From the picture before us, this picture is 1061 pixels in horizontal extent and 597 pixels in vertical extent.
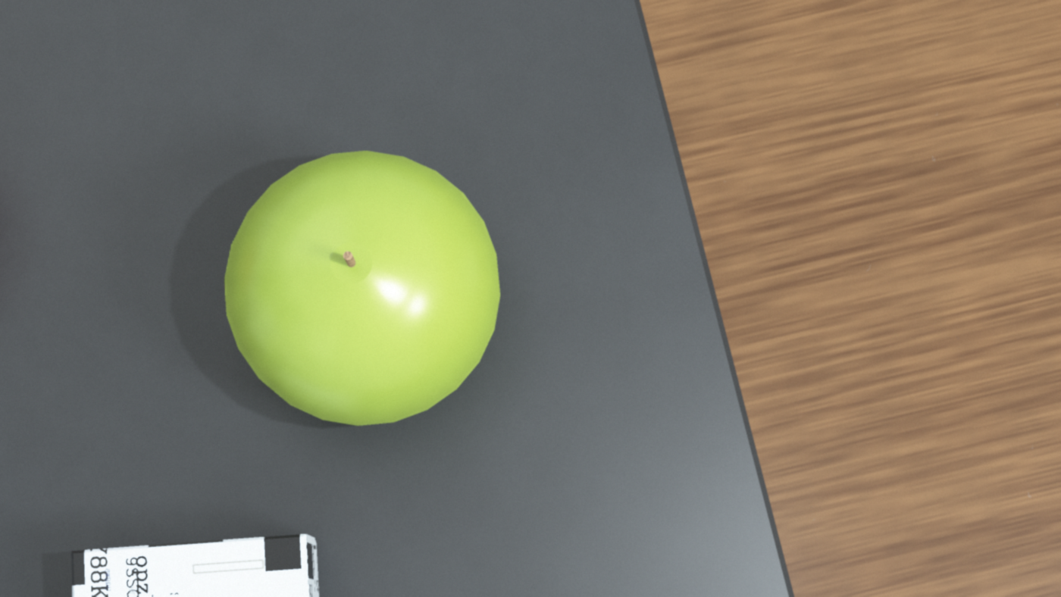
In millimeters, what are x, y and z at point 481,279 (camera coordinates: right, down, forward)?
(-14, -5, 533)

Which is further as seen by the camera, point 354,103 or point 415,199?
point 354,103

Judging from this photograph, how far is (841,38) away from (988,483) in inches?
14.29

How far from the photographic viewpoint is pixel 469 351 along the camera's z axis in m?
0.54

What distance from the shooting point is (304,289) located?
1.692ft

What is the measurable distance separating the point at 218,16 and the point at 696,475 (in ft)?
0.70

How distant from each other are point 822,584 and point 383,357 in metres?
0.93

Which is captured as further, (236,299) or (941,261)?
(941,261)

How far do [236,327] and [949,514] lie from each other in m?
0.96

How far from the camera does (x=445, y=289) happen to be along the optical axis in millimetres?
522

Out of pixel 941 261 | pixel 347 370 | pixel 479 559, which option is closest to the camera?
pixel 347 370

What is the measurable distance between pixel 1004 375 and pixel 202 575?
0.98m

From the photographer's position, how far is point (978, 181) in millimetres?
1442

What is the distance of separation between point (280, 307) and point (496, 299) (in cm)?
6.5

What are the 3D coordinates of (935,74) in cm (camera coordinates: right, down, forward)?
(31.7, -17.5, 145.7)

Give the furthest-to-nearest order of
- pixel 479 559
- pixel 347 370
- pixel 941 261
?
pixel 941 261
pixel 479 559
pixel 347 370

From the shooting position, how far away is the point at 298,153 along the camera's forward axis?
0.60 m

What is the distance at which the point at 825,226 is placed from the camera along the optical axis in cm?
143.6

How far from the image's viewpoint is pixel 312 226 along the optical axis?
1.703 feet

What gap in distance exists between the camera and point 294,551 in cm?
54.8

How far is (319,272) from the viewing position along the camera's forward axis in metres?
0.52

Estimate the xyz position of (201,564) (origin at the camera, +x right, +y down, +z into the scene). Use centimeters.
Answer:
(-9.6, 7.8, 54.7)
